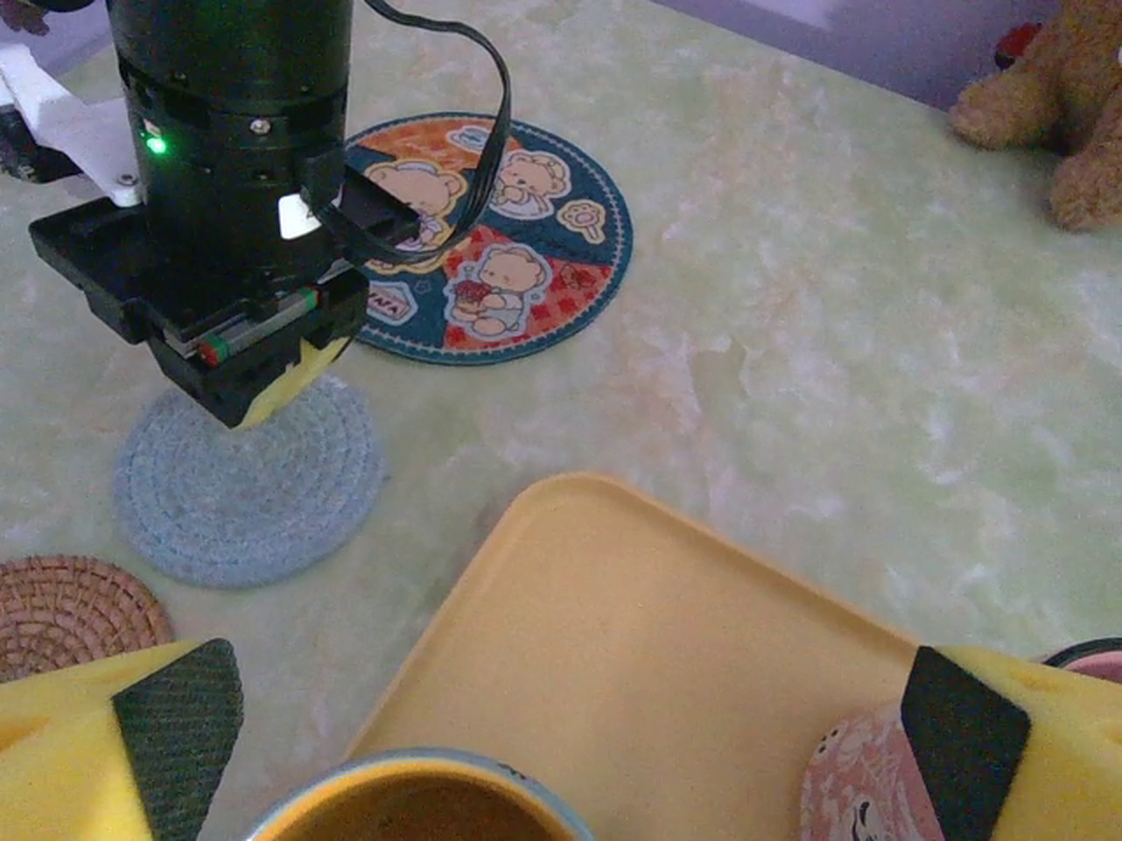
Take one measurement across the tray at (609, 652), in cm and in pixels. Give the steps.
Physical size ~ 14.3 cm
Opposite edges: (447, 600), (798, 790)
Size in the image = sqrt((798 - 447)**2 + (790 - 600)**2) = 399 px
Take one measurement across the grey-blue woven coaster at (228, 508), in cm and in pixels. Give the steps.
Physical size ~ 10.7 cm
Opposite edges: (114, 496), (383, 473)
Size in the image = sqrt((383 - 114)**2 + (496 - 473)**2) = 270 px
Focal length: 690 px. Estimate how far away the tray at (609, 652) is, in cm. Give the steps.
Distance from the camera = focal length * physical size / size in the image = 690 * 14.3 / 399 = 24.7 cm
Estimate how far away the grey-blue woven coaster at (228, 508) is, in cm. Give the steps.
Distance from the camera = focal length * physical size / size in the image = 690 * 10.7 / 270 = 27.3 cm
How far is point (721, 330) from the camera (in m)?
0.348
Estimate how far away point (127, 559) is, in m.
0.266
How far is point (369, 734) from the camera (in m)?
0.234
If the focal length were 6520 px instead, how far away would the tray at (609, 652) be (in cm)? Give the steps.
Distance from the camera = focal length * physical size / size in the image = 6520 * 14.3 / 399 = 233.7 cm
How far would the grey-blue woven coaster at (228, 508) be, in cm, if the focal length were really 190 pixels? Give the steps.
Distance from the camera = focal length * physical size / size in the image = 190 * 10.7 / 270 = 7.5 cm
